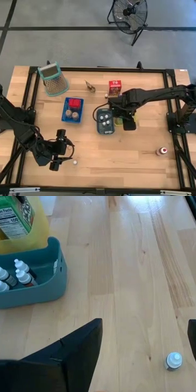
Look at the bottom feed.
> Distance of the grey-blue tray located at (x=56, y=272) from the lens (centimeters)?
Roughly 28.1 cm.
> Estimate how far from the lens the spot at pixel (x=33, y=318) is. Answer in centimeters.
Its depth is about 31.4 cm.
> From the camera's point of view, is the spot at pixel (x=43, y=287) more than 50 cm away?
no
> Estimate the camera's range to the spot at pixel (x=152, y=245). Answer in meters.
I'd say 0.343 m.
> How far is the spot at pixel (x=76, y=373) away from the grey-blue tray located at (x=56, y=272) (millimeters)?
About 225 mm, straight-line.
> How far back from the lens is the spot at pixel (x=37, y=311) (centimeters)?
Maybe 31.9 cm.
